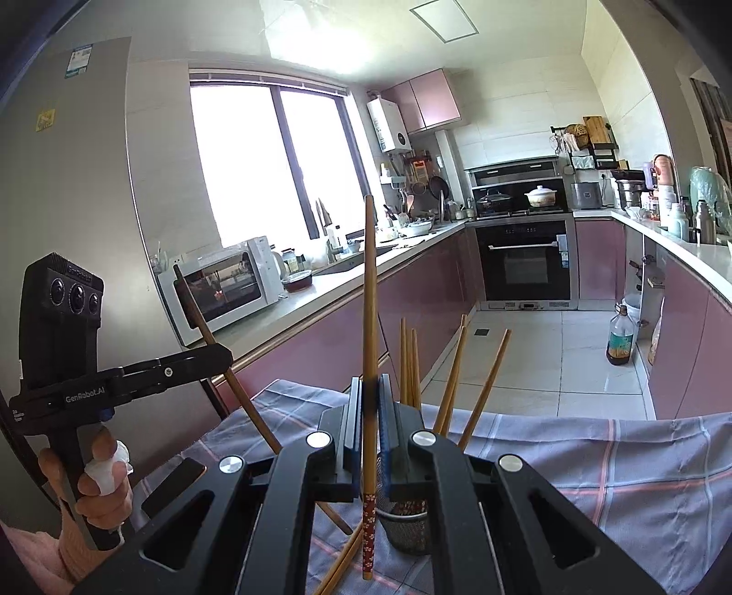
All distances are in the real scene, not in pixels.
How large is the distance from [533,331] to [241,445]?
6.614ft

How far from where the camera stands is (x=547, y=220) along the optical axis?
172.0 centimetres

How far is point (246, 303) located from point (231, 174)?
927 mm

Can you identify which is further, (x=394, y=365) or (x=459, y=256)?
(x=459, y=256)

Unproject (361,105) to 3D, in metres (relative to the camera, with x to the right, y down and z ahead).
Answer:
(-0.052, -1.893, 2.004)

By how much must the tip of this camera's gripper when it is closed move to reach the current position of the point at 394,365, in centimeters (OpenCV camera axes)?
(12.4, 18.9, 117.6)

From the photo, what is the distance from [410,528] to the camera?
182 millimetres

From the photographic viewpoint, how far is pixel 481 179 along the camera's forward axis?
2.288 metres

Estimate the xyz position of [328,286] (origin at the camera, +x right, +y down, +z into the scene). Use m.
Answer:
(-0.148, -0.116, 1.052)

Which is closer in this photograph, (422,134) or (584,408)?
(584,408)

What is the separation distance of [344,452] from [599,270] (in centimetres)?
238.8

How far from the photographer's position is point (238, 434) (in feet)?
1.484

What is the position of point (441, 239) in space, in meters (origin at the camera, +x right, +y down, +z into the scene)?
(0.476, -0.501, 1.722)

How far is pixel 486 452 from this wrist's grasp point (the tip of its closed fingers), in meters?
0.261

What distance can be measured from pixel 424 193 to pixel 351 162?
78.8cm

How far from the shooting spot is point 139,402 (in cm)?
41.6

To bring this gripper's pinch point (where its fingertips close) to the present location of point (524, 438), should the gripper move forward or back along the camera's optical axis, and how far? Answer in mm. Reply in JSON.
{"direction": "forward", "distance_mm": 161}

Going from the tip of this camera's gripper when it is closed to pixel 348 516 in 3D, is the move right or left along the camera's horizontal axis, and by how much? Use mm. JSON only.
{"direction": "left", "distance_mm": 23}

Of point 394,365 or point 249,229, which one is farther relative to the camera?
point 249,229

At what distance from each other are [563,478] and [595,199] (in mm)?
2231

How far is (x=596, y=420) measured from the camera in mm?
254

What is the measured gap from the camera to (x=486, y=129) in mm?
2074

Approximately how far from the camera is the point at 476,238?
2.139 meters

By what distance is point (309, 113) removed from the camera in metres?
1.754

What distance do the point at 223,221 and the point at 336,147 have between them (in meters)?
1.255

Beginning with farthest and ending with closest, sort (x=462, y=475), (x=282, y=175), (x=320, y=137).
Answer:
1. (x=320, y=137)
2. (x=282, y=175)
3. (x=462, y=475)

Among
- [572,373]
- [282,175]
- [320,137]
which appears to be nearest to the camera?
[572,373]
